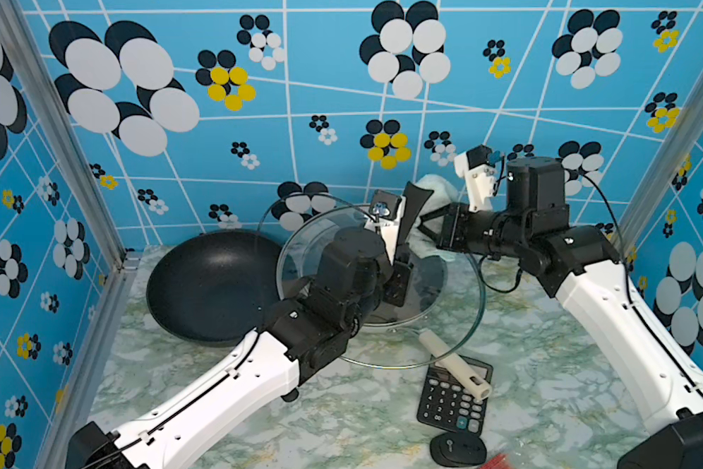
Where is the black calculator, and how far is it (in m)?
(448, 390), 0.975 m
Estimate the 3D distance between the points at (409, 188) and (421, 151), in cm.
33.9
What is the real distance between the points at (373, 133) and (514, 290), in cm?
49.3
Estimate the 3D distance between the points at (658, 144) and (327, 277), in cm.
87.4
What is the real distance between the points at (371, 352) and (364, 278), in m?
0.525
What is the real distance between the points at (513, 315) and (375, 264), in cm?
66.8
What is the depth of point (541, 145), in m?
1.053
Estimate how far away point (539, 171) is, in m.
0.593
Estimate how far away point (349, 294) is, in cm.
56.4
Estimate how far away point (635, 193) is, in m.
1.127
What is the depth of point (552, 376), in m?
1.022
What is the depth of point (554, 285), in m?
0.584
